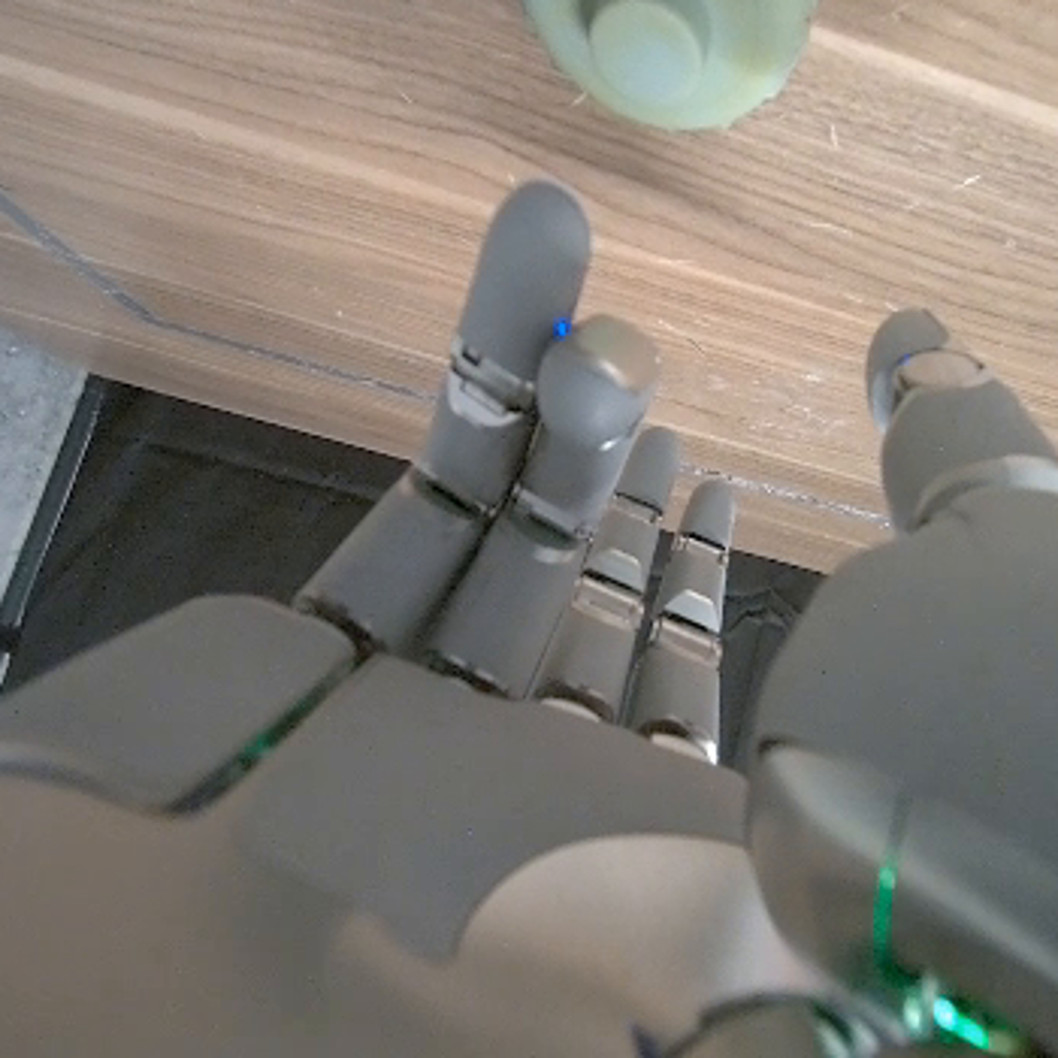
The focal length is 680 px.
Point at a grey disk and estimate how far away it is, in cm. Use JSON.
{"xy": [666, 28], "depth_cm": 13.4}
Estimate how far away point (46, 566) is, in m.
0.715
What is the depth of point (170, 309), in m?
0.455
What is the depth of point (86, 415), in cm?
73.6
